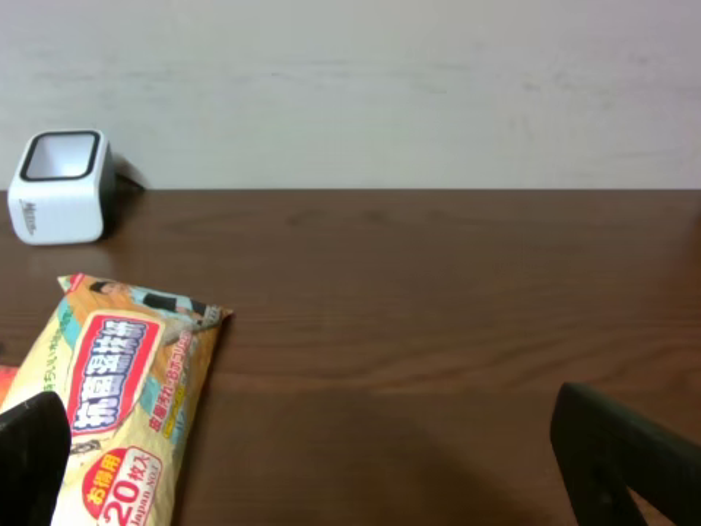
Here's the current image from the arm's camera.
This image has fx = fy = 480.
The estimated depth of the point at (180, 41) from the camera is 0.506 metres.
From where the picture was taken, the scanner at (60, 186) is about 0.436 metres away.
The distance from the camera to the point at (459, 187) minus the distance to the point at (443, 54) comes out to 0.086 metres.
The vector from the point at (678, 187) to the wipes pack at (117, 395) has a length of 0.712 metres.
Looking through the camera, the wipes pack at (117, 395) is about 0.241 metres away.
From the look of it, the point at (678, 187) is 0.661 metres from the camera.
